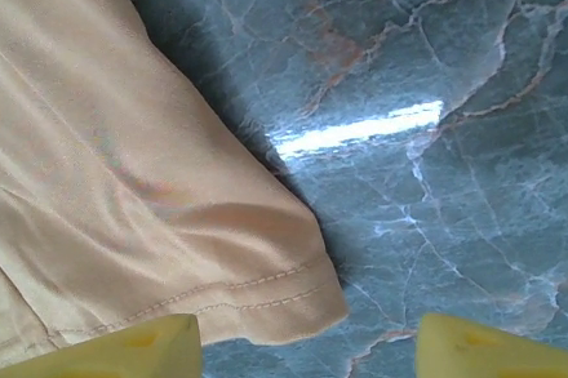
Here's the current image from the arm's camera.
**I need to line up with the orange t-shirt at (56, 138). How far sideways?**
Left 2.7 inches.

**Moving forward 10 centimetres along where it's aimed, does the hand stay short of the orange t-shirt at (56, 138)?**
No.

